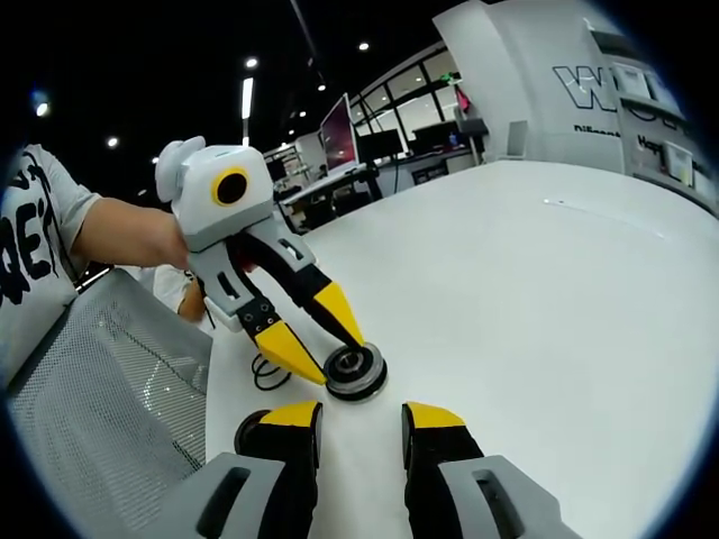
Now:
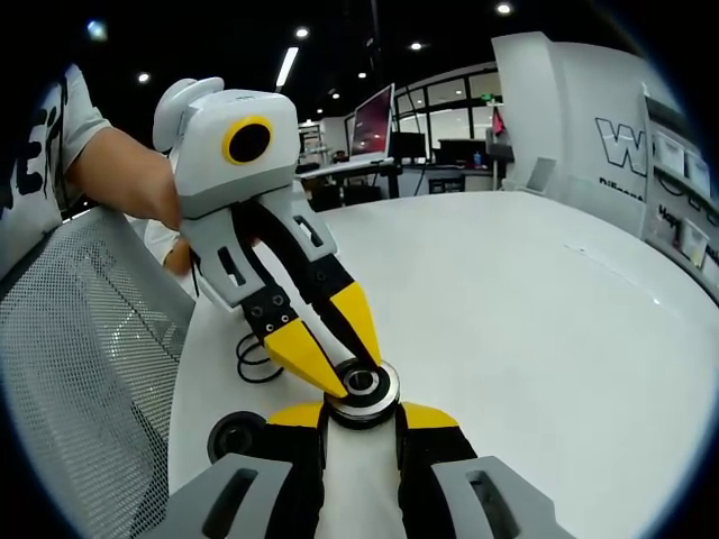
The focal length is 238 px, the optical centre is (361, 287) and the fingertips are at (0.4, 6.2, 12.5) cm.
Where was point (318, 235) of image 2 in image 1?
[299, 251]
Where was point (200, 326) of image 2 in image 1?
[220, 355]
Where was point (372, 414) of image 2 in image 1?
[361, 385]
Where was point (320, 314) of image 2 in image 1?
[311, 314]
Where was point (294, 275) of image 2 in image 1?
[286, 287]
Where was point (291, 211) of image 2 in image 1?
[276, 236]
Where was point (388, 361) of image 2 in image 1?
[372, 342]
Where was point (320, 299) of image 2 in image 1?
[308, 301]
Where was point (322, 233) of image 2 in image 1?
[302, 248]
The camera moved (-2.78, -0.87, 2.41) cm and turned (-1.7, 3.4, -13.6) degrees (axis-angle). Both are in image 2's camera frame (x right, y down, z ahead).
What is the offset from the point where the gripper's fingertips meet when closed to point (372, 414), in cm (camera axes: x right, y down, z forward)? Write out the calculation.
Match in image 1: (361, 385)
Lens distortion: too large to triangulate
Estimated depth ≈ 10.7 cm
Right of the camera ≈ 0.6 cm
Down from the camera ≈ 6.4 cm
From the fingertips = (right, down, depth) - fingertips = (0.6, 6.4, 10.7) - (0.4, 6.2, 12.5) = (0.2, 0.2, -1.8) cm
Between the fingers? yes
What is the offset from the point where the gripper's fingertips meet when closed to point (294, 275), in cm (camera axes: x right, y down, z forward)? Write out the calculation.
Match in image 1: (286, 287)
Lens distortion: too large to triangulate
Estimated depth ≈ 14.4 cm
Right of the camera = (x - centre x) × depth / focal length = (294 - 361) × 14.4 / 238 = -4.1 cm
Down from the camera = (y - centre y) × depth / focal length = (275 - 287) × 14.4 / 238 = -0.7 cm
From the fingertips = (right, down, depth) - fingertips = (-4.1, -0.7, 14.4) - (0.4, 6.2, 12.5) = (-4.5, -6.9, 1.9) cm
Between the fingers? no
